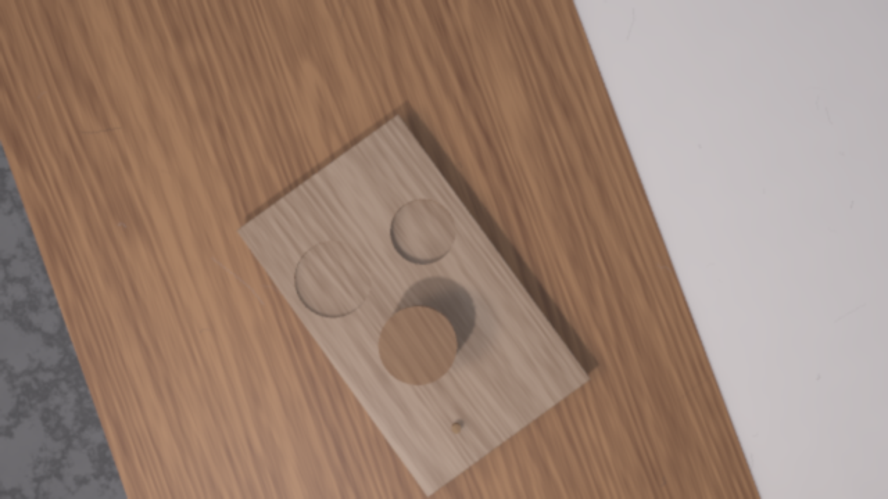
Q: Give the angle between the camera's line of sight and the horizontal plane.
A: ~88 degrees
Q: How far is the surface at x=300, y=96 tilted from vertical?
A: ~90 degrees
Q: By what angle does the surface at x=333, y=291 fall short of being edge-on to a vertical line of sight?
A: ~90 degrees
